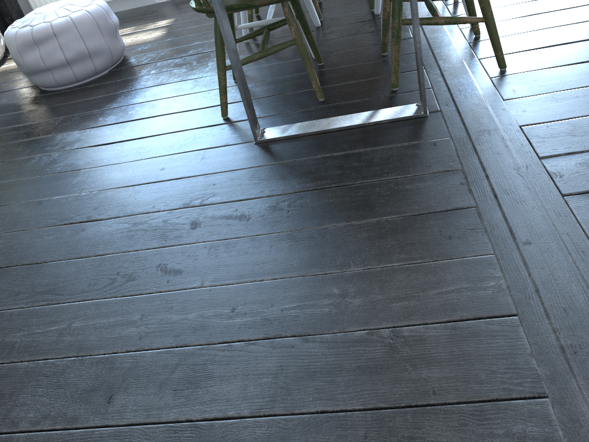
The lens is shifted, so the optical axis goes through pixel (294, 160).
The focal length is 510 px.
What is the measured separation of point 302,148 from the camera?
5.70 ft

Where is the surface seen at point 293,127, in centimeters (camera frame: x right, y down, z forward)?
(0, -12, 184)

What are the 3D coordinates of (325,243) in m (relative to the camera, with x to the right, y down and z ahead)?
(0.08, 0.22, 1.32)

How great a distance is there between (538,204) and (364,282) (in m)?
0.48

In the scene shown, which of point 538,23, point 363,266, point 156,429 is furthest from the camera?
point 538,23

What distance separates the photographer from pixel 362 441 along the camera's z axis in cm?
89

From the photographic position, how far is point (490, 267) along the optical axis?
1.14m

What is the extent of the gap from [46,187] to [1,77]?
1772mm

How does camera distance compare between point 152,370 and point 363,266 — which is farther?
point 363,266

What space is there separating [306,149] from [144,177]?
1.93 ft

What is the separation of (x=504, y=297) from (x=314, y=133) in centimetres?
90

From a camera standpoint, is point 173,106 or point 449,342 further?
point 173,106

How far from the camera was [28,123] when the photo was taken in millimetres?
2498

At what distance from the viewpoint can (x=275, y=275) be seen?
4.16ft

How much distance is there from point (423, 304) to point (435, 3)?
1.94 meters

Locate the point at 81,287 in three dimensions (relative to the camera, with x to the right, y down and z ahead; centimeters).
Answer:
(-58, 35, 139)

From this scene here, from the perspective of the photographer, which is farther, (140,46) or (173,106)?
(140,46)

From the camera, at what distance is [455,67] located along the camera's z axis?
6.47 feet

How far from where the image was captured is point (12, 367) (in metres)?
1.21

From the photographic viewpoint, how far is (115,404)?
1058 millimetres

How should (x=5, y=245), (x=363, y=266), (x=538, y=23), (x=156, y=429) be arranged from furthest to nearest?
(x=538, y=23)
(x=5, y=245)
(x=363, y=266)
(x=156, y=429)

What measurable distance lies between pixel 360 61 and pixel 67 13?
161 cm

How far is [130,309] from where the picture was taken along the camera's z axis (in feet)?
4.20
